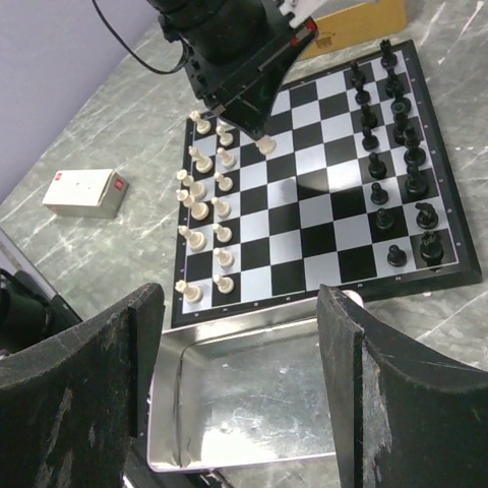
[INFO] the metal tray/the small white box farther from lens: the small white box
[INFO] the board range from camera: 413 mm
[INFO] width of the small white box: 60 mm
